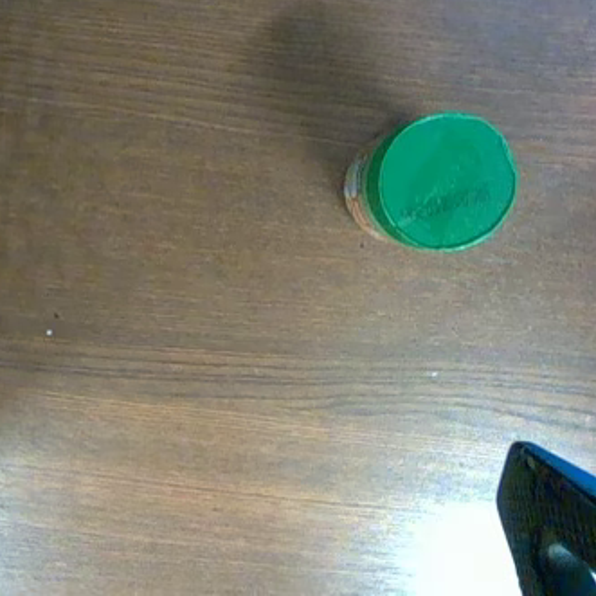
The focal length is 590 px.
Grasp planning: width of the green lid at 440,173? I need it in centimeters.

7.0 centimeters

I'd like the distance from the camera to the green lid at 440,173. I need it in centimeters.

27.7 centimeters

